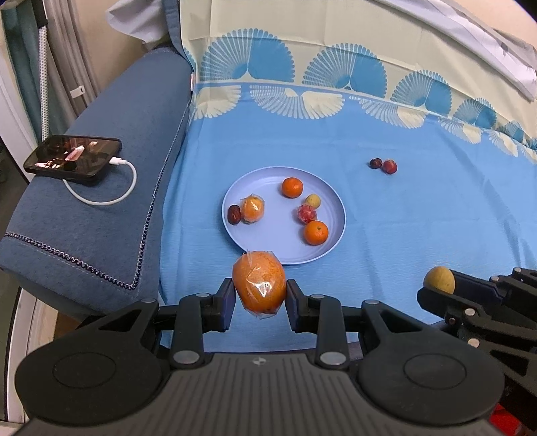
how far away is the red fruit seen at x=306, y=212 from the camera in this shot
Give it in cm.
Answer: 38.9 centimeters
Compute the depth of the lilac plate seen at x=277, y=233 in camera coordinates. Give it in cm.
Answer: 39.2 centimeters
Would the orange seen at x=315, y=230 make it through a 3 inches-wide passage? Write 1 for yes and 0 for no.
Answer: 1
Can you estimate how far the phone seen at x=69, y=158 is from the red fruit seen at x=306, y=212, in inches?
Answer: 14.1 inches
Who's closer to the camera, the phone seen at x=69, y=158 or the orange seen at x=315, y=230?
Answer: the phone
